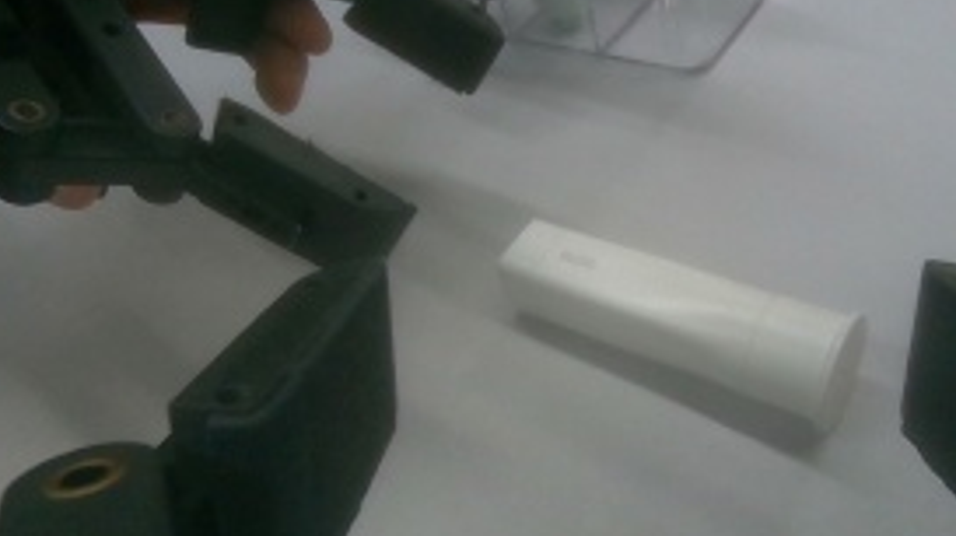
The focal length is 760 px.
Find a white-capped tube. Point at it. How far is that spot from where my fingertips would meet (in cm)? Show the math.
Where the fingertips would meet: at (640, 311), depth ~ 11.2 cm
White-capped tube: at (747, 338), depth ~ 16.3 cm
Ahead = object depth - fingertip depth = 16.3 - 11.2 = 5.1 cm
Right of the fingertips ~ 2.7 cm
Down from the fingertips ~ 0.9 cm
Distance = sqrt(ahead**2 + right**2 + down**2) = sqrt(5.1**2 + 2.7**2 + 0.9**2) = 5.8 cm
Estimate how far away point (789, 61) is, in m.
0.264
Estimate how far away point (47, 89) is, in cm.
13.2
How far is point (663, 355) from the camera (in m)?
0.177
